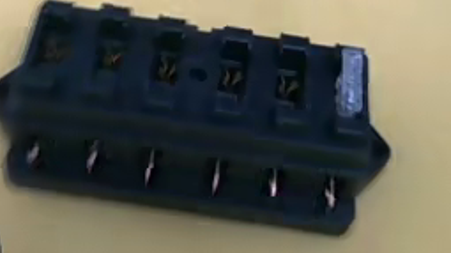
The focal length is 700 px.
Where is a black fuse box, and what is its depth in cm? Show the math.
Pixel: (237, 124)
Opposite edges: (176, 207), (204, 31)
Span in pixels = √((204 - 176)² + (207 - 31)²) = 178 px
True span ≈ 4.5 cm
Depth = focal length · true span / span in pixels = 700 · 4.5 / 178 = 17.7 cm
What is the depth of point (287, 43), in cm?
17.3
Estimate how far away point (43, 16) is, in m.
0.172
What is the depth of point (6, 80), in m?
0.189
